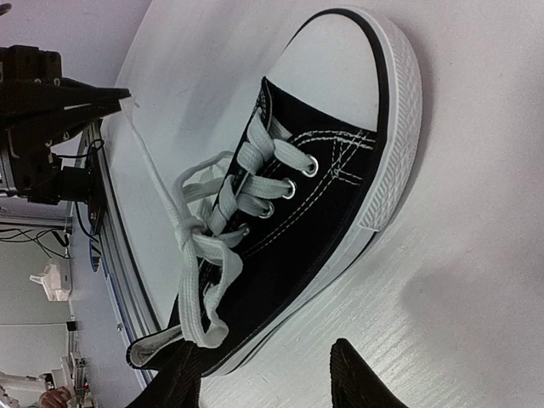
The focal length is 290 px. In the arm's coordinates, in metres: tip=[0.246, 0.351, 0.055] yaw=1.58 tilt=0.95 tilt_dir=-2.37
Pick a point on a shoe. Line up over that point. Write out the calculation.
Shoe: pixel (314, 182)
Where the gripper would land: (352, 319)
Error right in the image ≈ 0.002 m
Error up in the image ≈ 0.064 m
Image right, in the arm's axes = (cos(yaw), sin(yaw)) = (cos(1.58), sin(1.58)) = (-0.009, 1.000)
Image up, in the arm's axes = (-sin(yaw), cos(yaw)) = (-1.000, -0.009)
Move = error right × image right + error up × image up = 0.002 × (-0.009, 1.000) + 0.064 × (-1.000, -0.009) = (-0.064, 0.001) m
Goal = tip + move = (0.246, 0.351) + (-0.064, 0.001) = (0.182, 0.352) m
Distance to move = √((-0.064)² + 0.001²) = 0.064 m
Lined up already (within 0.02 m)? 0.064 ≥ 0.02, so no
